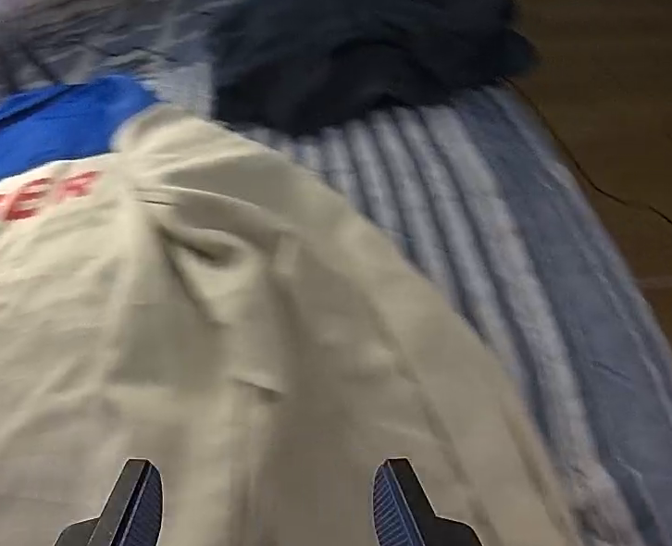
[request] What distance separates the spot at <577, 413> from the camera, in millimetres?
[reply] Roughly 246 mm
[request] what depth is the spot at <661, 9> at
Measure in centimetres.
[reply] Roughly 136.6 cm
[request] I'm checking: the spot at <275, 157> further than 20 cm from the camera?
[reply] Yep
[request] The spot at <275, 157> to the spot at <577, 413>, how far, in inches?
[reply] Roughly 10.3 in
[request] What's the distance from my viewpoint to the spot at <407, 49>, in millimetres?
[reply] Roughly 470 mm
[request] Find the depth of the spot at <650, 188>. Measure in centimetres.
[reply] Roughly 82.8 cm
